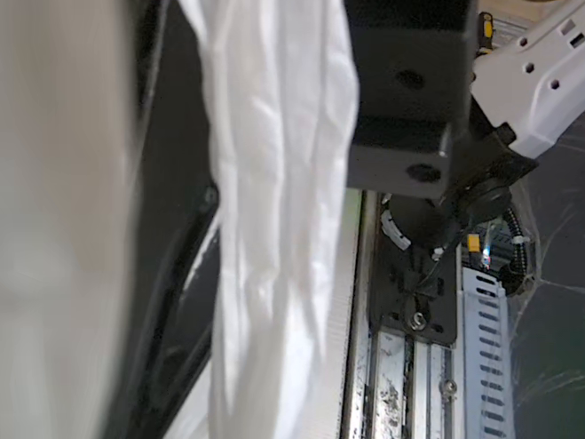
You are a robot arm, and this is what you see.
the point at x=565, y=403 observed depth (centimeters): 49.6
farther from lens, the point at x=457, y=229 or the point at x=511, y=135: point at x=457, y=229
closest to lens, the point at x=420, y=347 or the point at x=385, y=25: point at x=385, y=25
farther object (the point at x=407, y=117 | the point at x=138, y=365): point at x=407, y=117
the point at x=420, y=347 / the point at x=138, y=365 distance (centimeters): 41.7
